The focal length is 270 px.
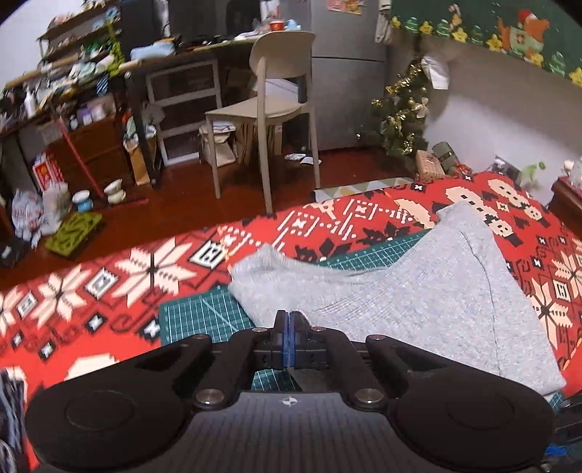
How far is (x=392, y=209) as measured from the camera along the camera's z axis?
12.44 inches

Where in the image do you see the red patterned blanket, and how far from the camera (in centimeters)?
[109, 291], 22.8 centimeters

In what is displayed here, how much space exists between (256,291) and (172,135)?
166.2 centimetres

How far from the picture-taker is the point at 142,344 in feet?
0.621

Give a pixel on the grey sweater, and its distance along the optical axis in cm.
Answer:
(418, 291), 19.8 cm

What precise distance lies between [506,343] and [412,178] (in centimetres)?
133.5

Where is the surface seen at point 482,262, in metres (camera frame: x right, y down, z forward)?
(0.179, 0.008, 0.207)

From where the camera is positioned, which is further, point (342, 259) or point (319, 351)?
point (342, 259)

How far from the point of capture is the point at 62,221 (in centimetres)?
118.9

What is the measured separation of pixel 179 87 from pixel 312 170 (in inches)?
38.43

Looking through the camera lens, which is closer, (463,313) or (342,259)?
(463,313)

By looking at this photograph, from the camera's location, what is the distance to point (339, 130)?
1499mm

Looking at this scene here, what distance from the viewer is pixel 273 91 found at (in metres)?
1.262

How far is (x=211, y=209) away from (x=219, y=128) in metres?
0.559

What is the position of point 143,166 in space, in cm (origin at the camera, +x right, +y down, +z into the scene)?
(-84.5, -50.8, 134.5)

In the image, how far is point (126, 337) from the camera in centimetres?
19.3

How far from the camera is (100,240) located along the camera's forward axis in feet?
3.484

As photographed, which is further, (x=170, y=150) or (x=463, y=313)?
(x=170, y=150)

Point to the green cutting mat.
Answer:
(204, 320)

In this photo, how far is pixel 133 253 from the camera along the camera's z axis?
267mm
